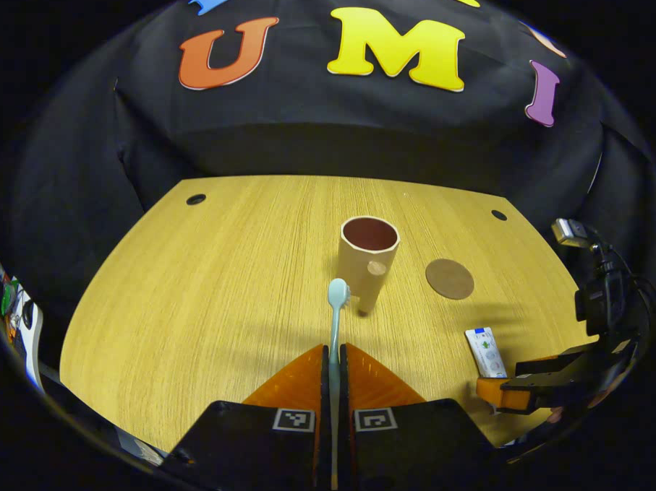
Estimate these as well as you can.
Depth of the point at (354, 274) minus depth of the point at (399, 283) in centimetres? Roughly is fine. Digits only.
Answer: -5
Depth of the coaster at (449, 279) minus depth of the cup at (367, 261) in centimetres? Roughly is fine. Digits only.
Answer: 7
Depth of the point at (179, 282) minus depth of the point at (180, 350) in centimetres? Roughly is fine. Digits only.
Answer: 8
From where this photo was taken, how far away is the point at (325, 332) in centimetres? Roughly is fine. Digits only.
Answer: 26
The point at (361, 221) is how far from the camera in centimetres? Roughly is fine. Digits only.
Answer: 30
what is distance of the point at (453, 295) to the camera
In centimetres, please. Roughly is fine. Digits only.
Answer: 30
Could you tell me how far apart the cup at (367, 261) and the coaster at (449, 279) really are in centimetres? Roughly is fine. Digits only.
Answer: 17
